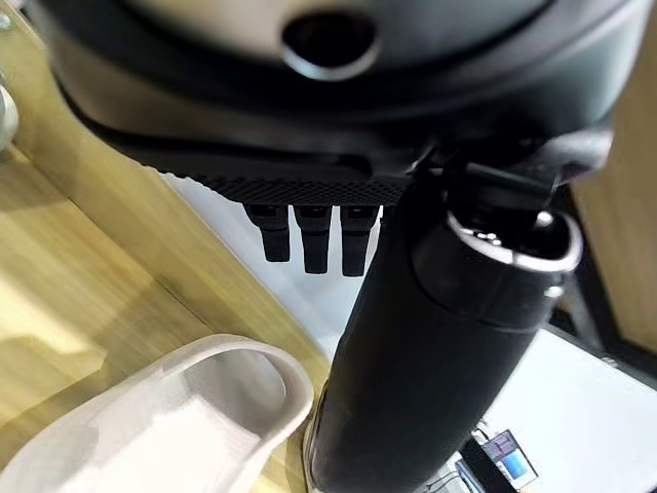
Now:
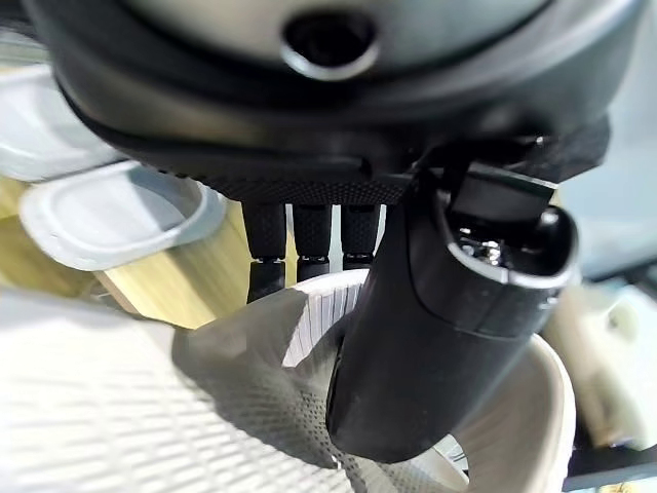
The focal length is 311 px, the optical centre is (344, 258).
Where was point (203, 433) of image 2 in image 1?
out of view
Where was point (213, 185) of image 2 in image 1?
on the gripper
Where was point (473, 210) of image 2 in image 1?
moved
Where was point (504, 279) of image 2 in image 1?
moved
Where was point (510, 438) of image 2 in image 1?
out of view
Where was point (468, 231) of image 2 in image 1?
moved
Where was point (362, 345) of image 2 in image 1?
on the gripper
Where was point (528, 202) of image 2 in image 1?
on the gripper
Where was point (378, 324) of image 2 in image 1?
on the gripper
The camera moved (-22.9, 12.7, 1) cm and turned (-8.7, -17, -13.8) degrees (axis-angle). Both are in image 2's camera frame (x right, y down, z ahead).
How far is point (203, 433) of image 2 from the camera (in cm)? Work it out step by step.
In image 1: out of view, so can't triangulate
Depth by eye ≈ 6.3 cm
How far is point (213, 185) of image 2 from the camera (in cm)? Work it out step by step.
In image 1: it moves with the camera, so can't triangulate
Depth by eye ≈ 7.7 cm
